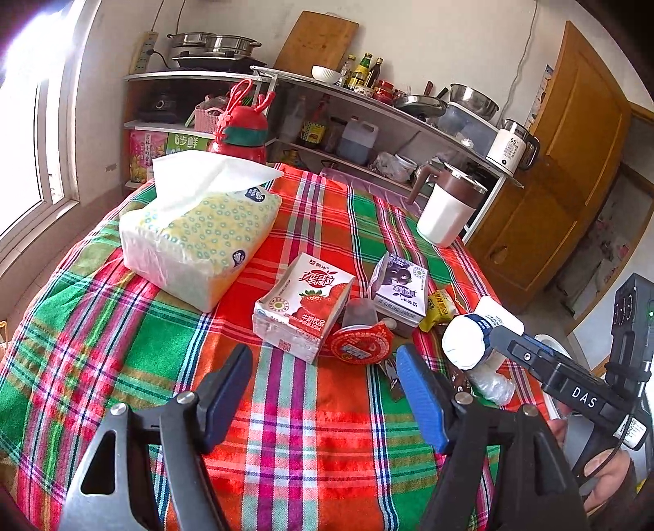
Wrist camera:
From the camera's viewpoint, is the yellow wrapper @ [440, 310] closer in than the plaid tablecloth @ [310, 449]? No.
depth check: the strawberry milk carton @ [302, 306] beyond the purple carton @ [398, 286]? No.
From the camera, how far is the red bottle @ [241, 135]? Approx. 23.2cm.
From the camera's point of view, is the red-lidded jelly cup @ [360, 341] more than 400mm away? No.
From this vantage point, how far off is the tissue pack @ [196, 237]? Approx. 16.2cm.
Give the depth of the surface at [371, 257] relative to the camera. Approx. 30.7cm.
